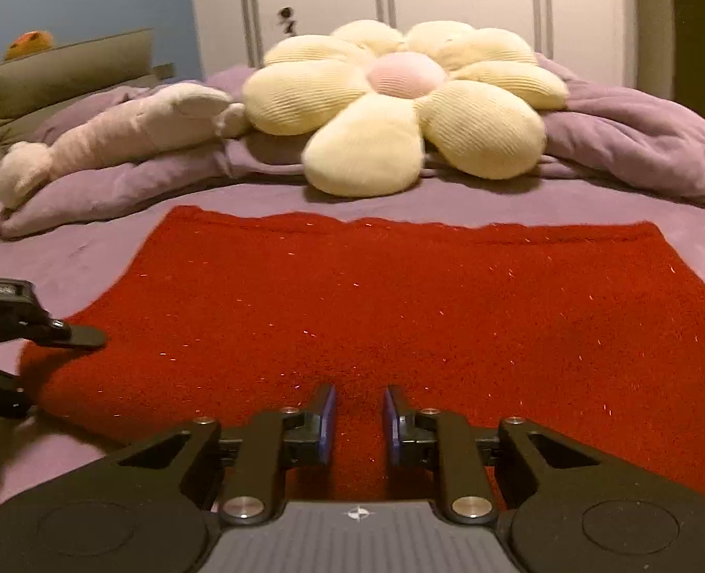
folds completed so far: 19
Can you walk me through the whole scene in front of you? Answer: A red piece of fabric is spread out on a bed with purple bedding, with black gripper jaws in front of it and part of another gripper at the left. Behind the fabric are a pale yellow cushion with a pink centre and a long pale plush toy resting on bunched-up bedding. White doors and a blue wall are in the background.
distance camera the yellow flower-shaped cushion at 404,102
No need to be exact. Answer: 0.53m
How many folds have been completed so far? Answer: 19 folds
Which one is closer up, pixel 583,530 or the bunched purple duvet at 664,142? Answer: pixel 583,530
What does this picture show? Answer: It shows a gripper facing a red cloth laid on a purple bed, with a soft cushion and a plush toy behind it.
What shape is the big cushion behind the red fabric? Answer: It's shaped like a flower.
